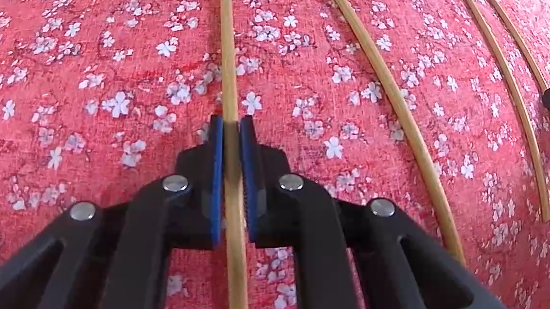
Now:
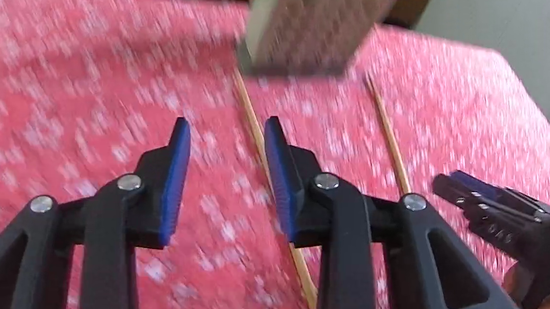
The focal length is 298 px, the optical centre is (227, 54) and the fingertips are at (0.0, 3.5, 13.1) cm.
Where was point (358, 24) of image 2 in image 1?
out of view
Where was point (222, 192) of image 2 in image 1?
[317, 87]
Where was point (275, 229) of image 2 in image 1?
[395, 137]
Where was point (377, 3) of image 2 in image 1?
out of view
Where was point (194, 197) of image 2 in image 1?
[281, 97]
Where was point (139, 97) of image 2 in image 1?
out of view
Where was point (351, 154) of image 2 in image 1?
[453, 41]
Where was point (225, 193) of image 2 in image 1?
[322, 89]
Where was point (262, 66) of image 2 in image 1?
out of view
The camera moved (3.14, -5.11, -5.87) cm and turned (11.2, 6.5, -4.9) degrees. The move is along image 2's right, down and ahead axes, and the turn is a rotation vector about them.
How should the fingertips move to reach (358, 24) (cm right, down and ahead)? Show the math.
Match in image 1: out of view, so can't triangulate
Depth by eye ~ 28.4 cm
Right of the camera ~ 13.3 cm
Down from the camera ~ -3.0 cm
From the fingertips = (right, down, depth) - fingertips = (13.3, -3.0, 28.4) - (0.0, 3.5, 13.1) = (13.3, -6.5, 15.3) cm
Between the fingers? no
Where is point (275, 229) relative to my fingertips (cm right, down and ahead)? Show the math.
Match in image 1: (395, 137)
Lens distortion: too large to triangulate
Depth by eye ~ 18.3 cm
Right of the camera ~ 3.4 cm
Down from the camera ~ 12.4 cm
From the fingertips = (right, down, depth) - fingertips = (3.4, 12.4, 18.3) - (0.0, 3.5, 13.1) = (3.4, 8.9, 5.2) cm
Between the fingers? no
